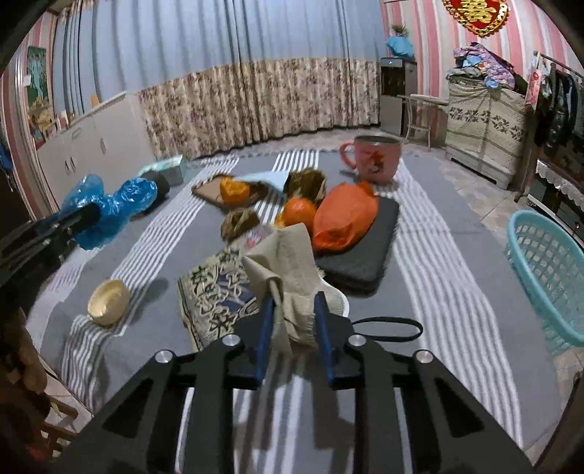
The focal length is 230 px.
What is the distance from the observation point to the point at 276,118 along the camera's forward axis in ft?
7.350

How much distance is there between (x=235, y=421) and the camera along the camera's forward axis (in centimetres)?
10.6

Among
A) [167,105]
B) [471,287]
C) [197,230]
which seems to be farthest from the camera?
[167,105]

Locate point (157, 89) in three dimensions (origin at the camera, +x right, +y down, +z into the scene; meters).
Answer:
(-1.307, -1.440, 1.506)

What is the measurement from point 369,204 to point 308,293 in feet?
0.531

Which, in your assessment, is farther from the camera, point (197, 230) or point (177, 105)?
point (177, 105)

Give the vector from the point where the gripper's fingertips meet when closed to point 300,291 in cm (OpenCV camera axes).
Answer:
(0.3, -0.6, 0.0)

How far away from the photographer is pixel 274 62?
1829 millimetres

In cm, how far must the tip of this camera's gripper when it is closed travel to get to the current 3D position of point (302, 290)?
0.8

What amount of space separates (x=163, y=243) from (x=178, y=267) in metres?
0.068

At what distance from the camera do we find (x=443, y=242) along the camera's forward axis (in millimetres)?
224

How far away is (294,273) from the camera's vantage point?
133 mm

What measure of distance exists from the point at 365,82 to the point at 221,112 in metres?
1.811

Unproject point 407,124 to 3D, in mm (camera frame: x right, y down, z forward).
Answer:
(1351, -1353, 2156)

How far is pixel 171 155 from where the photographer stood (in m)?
1.945

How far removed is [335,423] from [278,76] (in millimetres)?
2621

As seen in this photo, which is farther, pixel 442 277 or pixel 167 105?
pixel 167 105

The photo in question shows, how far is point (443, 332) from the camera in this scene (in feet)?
0.464

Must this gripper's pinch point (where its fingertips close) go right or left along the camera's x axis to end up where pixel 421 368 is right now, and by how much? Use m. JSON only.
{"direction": "right", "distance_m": 0.041}

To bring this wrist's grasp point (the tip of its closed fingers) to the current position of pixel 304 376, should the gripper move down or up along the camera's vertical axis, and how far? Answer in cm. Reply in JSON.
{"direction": "down", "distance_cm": 5.6}

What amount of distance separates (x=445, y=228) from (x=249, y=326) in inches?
10.59

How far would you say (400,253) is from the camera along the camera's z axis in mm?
219

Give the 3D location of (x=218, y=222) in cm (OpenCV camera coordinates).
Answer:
(-10.3, -2.3, 29.9)

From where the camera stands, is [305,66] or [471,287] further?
[305,66]

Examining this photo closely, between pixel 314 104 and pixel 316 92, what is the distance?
6.13 inches

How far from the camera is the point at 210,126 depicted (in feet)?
6.535

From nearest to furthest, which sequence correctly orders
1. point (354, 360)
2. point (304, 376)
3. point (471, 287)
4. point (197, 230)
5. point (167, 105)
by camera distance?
point (354, 360), point (304, 376), point (471, 287), point (197, 230), point (167, 105)
